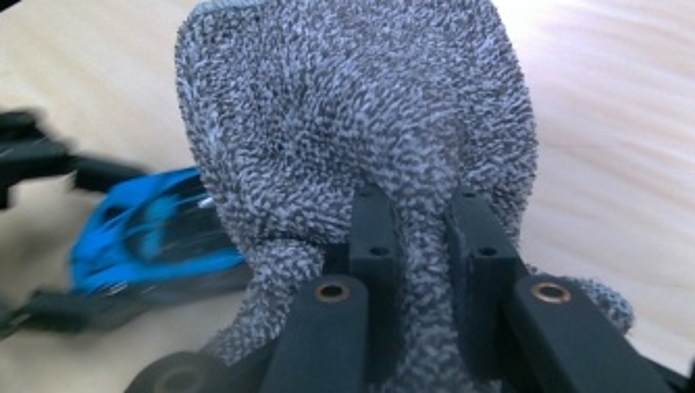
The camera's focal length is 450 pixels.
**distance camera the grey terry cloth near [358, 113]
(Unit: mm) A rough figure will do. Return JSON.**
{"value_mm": 109}

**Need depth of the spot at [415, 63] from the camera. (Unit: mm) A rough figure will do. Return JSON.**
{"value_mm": 120}

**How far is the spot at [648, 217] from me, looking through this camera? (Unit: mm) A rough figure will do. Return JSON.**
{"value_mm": 193}

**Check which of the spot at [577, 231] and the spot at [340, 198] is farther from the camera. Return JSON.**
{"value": "spot at [577, 231]"}

